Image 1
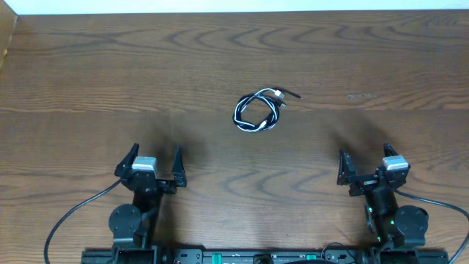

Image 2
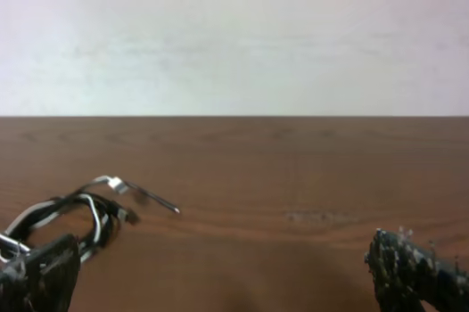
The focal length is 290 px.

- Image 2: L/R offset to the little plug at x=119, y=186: Left by 4.8in
